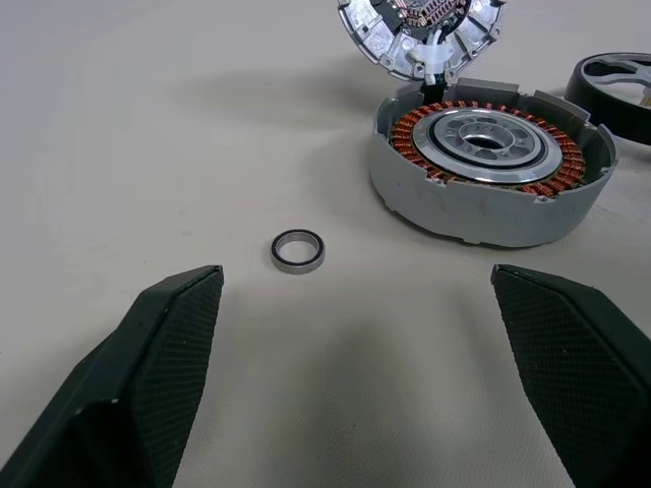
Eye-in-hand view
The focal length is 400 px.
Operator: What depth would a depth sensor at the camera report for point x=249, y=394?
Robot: 110 millimeters
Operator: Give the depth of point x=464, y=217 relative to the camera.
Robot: 141 millimeters
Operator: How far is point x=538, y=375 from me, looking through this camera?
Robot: 82 millimeters
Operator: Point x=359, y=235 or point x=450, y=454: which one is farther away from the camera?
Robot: point x=359, y=235
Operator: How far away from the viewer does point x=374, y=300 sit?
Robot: 134 millimeters
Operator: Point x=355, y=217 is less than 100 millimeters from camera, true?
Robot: no
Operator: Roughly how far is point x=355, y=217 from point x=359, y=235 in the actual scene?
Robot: 11 millimeters
